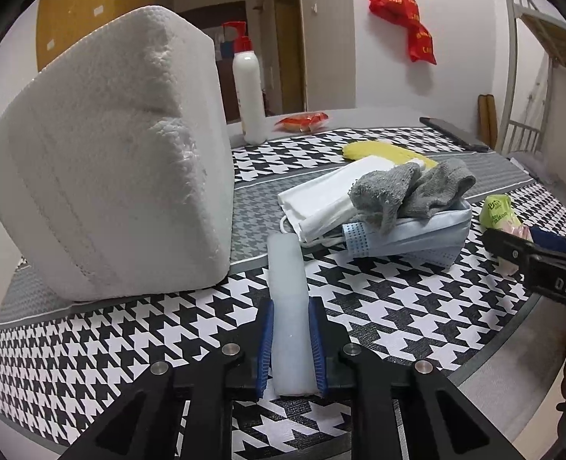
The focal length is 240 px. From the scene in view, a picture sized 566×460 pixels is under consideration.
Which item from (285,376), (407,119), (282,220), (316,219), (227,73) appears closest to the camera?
(285,376)

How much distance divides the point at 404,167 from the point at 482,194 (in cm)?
20.9

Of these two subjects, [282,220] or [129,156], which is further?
[282,220]

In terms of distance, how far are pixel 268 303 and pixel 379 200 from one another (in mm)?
73

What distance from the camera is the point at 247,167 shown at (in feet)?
0.924

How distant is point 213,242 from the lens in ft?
0.424

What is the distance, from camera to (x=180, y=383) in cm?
6.2

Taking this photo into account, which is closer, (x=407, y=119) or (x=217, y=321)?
(x=217, y=321)

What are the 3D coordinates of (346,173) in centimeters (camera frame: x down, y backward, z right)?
(-5.2, -20.9, 5.8)

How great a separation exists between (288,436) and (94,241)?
14.6cm

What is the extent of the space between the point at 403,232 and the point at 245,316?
0.343ft

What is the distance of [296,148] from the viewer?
315 mm

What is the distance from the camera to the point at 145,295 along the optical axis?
148mm

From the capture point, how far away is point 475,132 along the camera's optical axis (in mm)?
1513

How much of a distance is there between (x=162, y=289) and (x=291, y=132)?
1.050 ft

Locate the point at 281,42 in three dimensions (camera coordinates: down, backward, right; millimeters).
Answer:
(-2106, -2025, -39)

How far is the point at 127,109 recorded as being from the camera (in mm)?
71

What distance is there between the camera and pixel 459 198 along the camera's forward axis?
4.90 inches

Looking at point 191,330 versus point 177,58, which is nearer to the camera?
point 177,58

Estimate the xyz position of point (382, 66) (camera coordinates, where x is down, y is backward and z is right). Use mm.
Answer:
(-989, -1073, 580)

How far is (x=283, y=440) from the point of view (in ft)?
0.249

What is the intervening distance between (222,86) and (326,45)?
7.906ft

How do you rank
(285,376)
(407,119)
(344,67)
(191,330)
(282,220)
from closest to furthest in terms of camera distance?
(285,376) < (191,330) < (282,220) < (407,119) < (344,67)
